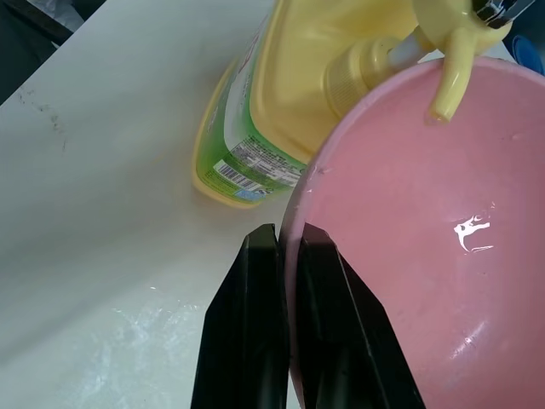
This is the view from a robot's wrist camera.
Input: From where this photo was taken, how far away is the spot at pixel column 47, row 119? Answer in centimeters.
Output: 23.7 centimeters
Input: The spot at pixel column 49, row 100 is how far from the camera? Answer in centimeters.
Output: 23.9 centimeters
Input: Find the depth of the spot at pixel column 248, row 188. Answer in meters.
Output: 0.207 meters
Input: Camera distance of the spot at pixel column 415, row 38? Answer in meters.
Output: 0.098 meters
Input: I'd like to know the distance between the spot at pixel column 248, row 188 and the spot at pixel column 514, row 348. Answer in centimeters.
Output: 15.2 centimeters
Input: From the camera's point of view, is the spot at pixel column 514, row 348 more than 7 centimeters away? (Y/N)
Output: Y
